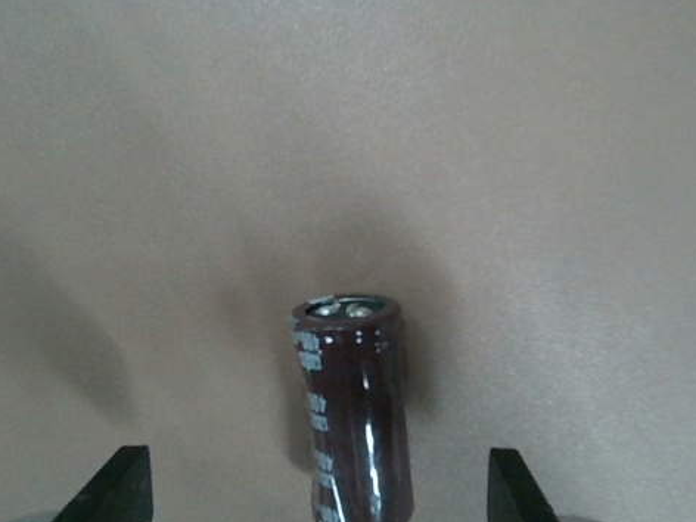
(1) Is the gap between the camera and the surface at (211, 362) smaller than 0.43 metres?
Solution: Yes
(2) depth of the surface at (56, 90)
Roughly is fine. Use a full sentence.
Solution: From where the picture was taken, the surface at (56, 90) is about 0.16 metres away.
(3) camera to the electrolytic capacitor at (351, 412) distance pls
Roughly is fine. Use a full sentence.
Solution: The camera sees the electrolytic capacitor at (351, 412) at a depth of 0.14 metres.
(4) the surface at (454, 471) vs the surface at (328, 500), which is further away
Use a full sentence.
Solution: Ranking the surface at (454, 471) and the surface at (328, 500) by depth, the farther comes out as the surface at (454, 471).
